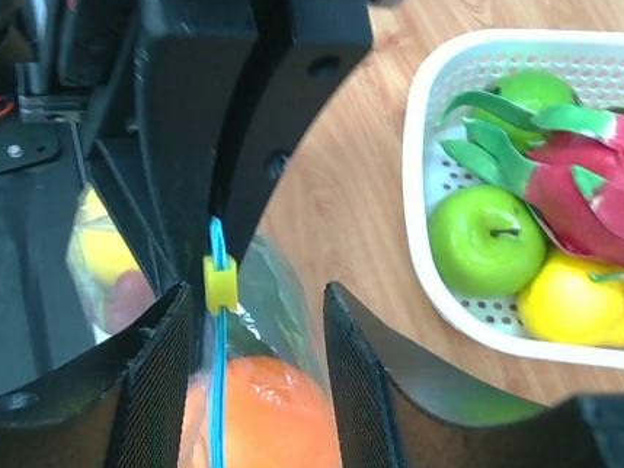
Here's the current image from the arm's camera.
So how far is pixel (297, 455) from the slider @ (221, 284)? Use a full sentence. The vector from pixel (297, 455) to the slider @ (221, 284) has a length of 0.107m.
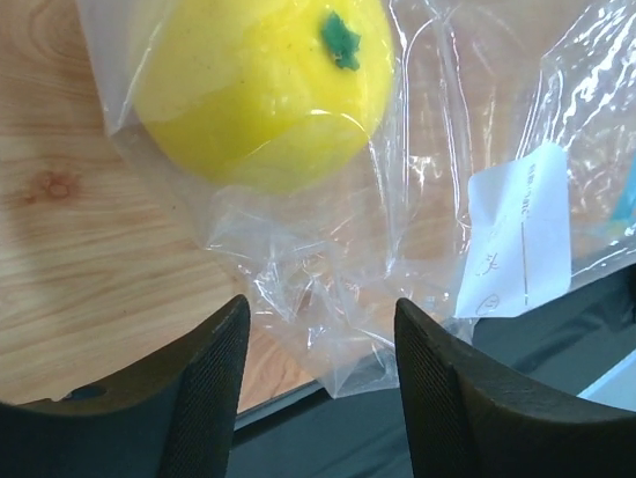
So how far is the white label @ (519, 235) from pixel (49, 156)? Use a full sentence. The vector from the white label @ (519, 235) to pixel (49, 156) has a length of 0.158m.
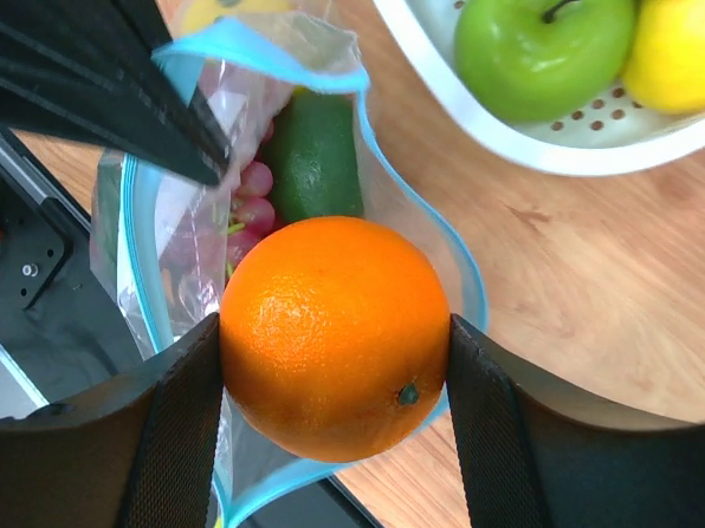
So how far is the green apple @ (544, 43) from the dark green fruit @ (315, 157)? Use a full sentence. The vector from the green apple @ (544, 43) to the dark green fruit @ (315, 157) has a length of 0.116m.
